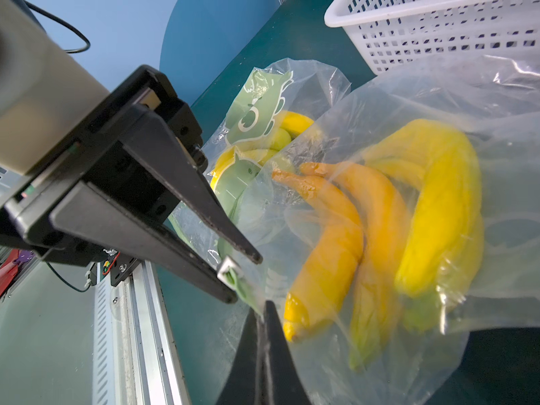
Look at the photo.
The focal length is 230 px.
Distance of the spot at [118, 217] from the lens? roughly 0.093 meters
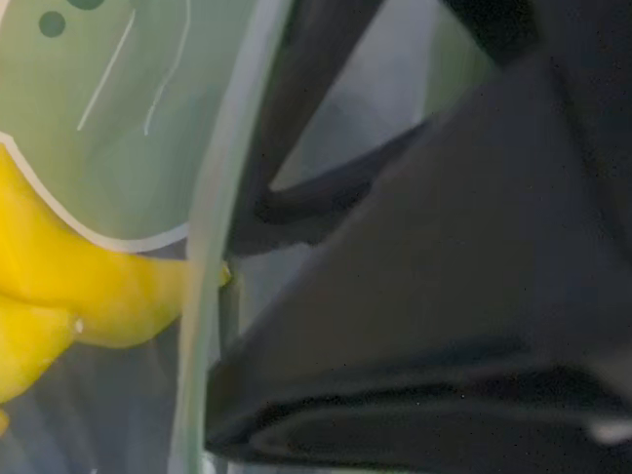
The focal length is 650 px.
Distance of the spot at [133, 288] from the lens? roughly 0.161 meters
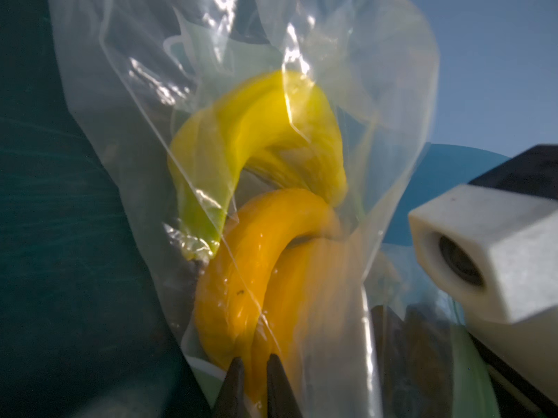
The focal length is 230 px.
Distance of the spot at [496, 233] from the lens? roughly 0.067 meters
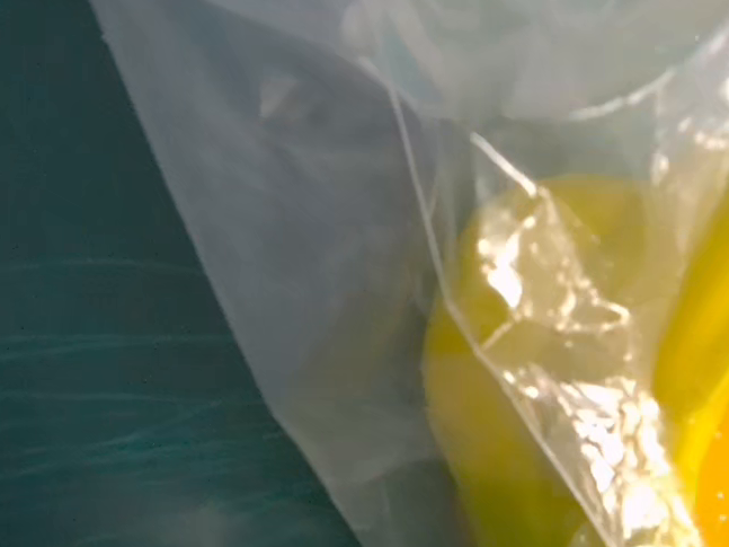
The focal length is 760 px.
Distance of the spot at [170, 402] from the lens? roughly 0.101 meters
